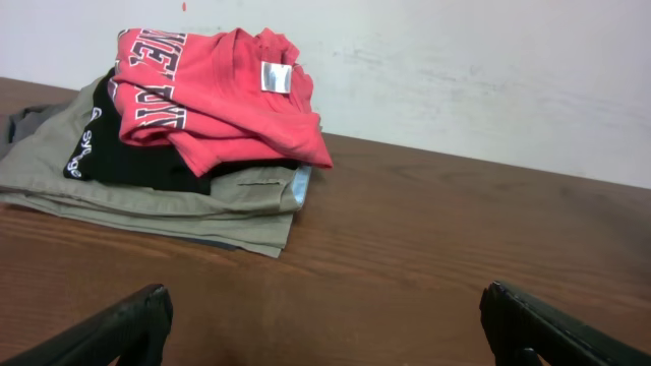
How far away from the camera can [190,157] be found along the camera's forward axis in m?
0.301

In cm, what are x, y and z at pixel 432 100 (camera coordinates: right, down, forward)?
(18.3, -14.6, 57.7)

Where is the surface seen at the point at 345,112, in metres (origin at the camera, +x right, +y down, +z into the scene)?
(0.030, -0.127, 0.586)

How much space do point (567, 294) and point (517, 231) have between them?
107 millimetres

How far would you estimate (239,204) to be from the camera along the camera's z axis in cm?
30.6

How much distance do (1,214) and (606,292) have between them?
645 millimetres

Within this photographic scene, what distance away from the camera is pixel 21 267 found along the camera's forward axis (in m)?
0.264

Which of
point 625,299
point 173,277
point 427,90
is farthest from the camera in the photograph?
point 427,90

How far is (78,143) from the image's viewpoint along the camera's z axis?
0.322 meters

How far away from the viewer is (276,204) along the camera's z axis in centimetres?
31.0

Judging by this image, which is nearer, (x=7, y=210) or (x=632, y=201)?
(x=7, y=210)

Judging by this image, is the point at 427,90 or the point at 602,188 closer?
the point at 427,90

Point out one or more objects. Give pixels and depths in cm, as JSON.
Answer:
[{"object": "plain white wall", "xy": [458, 71], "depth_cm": 55.3}]

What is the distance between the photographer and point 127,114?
11.56 inches

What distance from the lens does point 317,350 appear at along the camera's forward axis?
0.842 feet

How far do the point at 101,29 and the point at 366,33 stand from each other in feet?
1.378

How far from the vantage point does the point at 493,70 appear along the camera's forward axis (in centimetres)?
55.3

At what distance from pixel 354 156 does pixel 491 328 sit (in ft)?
1.541
